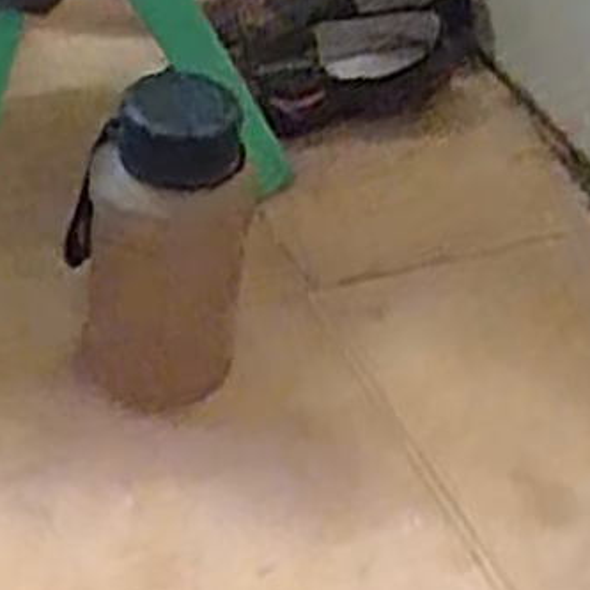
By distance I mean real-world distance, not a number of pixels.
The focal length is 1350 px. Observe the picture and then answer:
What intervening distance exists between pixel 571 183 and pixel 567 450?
0.289 m

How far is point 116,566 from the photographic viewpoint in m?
0.744

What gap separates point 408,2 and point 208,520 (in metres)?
0.546

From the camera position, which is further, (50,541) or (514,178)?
(514,178)

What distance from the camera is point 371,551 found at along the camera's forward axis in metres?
0.776

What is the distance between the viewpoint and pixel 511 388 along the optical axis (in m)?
0.892

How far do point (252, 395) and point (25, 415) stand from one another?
0.140 meters

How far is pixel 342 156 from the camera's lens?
105.1cm

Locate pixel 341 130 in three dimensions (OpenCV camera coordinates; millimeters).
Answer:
(36, -131, 1076)

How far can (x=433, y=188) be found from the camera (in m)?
1.047

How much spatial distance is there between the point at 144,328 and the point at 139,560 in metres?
0.139

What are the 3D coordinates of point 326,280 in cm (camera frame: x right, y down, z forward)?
(2.1, -1.0, 93.5)

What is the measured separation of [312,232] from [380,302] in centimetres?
7.1

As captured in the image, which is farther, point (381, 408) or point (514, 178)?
point (514, 178)

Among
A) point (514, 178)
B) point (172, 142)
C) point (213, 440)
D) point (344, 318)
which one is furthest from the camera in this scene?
point (514, 178)

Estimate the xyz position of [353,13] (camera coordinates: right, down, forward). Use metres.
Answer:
(0.048, -0.233, 1.118)

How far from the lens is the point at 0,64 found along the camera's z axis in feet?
2.429

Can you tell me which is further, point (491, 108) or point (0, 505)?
point (491, 108)

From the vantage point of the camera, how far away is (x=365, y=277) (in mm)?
954

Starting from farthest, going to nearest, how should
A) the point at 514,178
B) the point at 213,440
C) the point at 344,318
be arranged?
the point at 514,178
the point at 344,318
the point at 213,440

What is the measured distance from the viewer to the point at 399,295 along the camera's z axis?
37.43 inches

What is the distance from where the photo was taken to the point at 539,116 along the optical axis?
112.6 cm

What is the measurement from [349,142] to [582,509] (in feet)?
1.216
